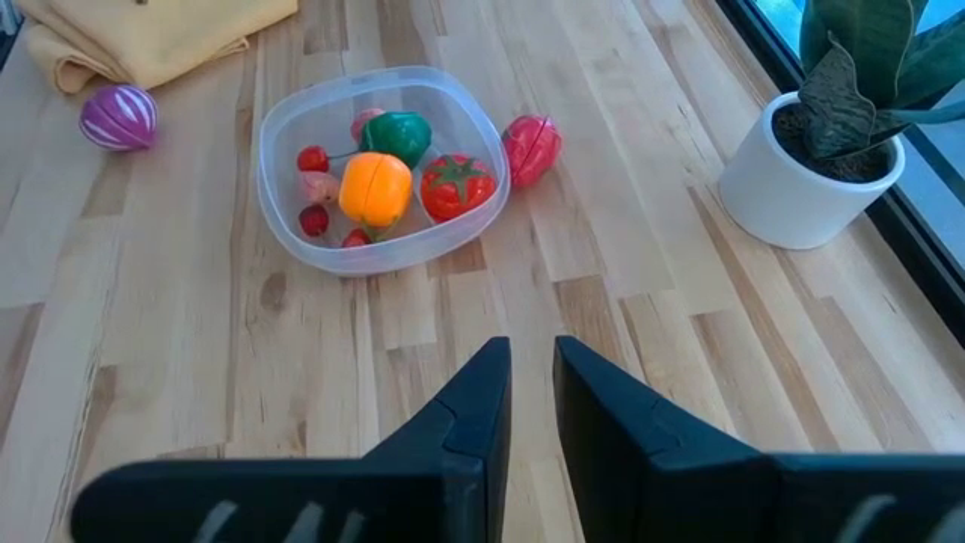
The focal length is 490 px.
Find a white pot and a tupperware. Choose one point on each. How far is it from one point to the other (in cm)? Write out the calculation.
White pot: at (822, 144), depth ~ 32.9 cm
Tupperware: at (340, 258), depth ~ 32.4 cm
Gap in the image plane ~ 33.4 cm
Depth gap = 32.9 - 32.4 = 0.5 cm
Total distance = sqrt(gap in the image plane**2 + depth gap**2) = sqrt(33.4**2 + 0.5**2) = 33.4 cm
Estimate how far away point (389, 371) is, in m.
0.33
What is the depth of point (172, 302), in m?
0.35
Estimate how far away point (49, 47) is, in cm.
42.0
